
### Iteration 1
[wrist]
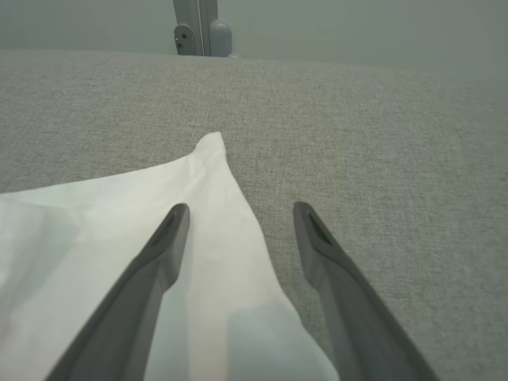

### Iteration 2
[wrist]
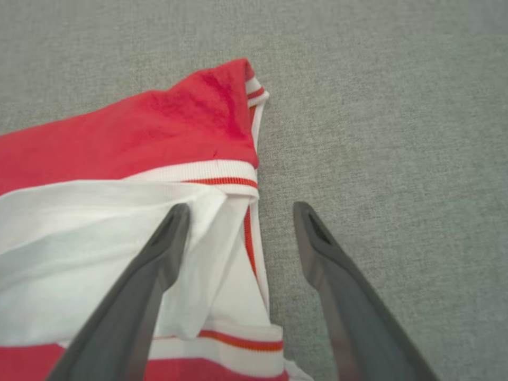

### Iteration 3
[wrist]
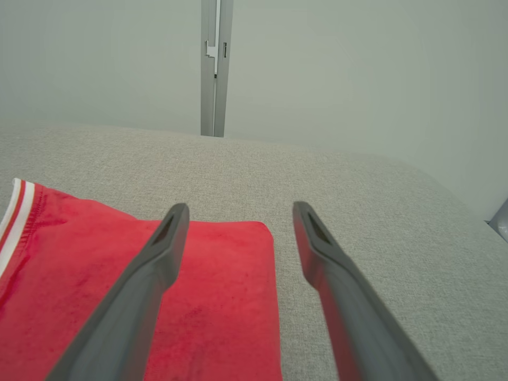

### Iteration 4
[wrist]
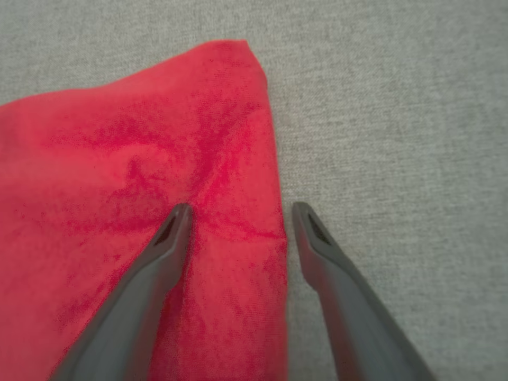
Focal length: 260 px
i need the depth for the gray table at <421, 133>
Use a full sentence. The camera is separated from the gray table at <421, 133> by 10.5 centimetres.
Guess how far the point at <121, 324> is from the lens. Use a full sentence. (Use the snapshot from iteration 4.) The photo places the point at <121, 324> at a depth of 5.9 centimetres.
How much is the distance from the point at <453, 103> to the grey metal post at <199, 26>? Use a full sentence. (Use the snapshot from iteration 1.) distance from the point at <453, 103> to the grey metal post at <199, 26> is roughly 40.3 centimetres
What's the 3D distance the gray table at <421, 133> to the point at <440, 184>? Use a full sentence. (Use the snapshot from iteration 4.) Measured point to point, the gray table at <421, 133> and the point at <440, 184> are 2.1 centimetres apart.
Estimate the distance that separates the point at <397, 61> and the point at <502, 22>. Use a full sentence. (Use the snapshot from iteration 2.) As the crow flies, the point at <397, 61> to the point at <502, 22> is 8.6 centimetres.
